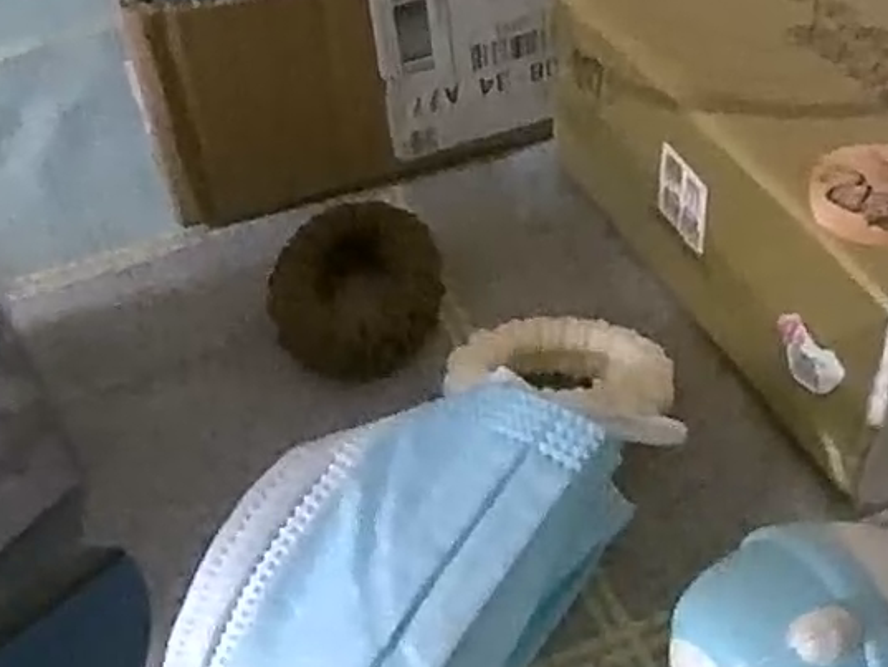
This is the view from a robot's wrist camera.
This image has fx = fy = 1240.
Pushed sideways the short way to the frame's border, which border does the open cardboard box at column 300, row 81 hit, left or right? -> left
Suppose the arm on whichever side of the frame is closer handles the open cardboard box at column 300, row 81. Is that the left-side arm? -> yes
Which would a vertical shutter slit moving right-to-left across the frame expose last, the dark scrunchie at column 351, row 287 or the cream scrunchie at column 569, row 353? -> the dark scrunchie
Which direction, left or right as seen in the image, should the dark scrunchie at column 351, row 287 be nudged to get it closer to the cream scrunchie at column 569, row 353? -> right
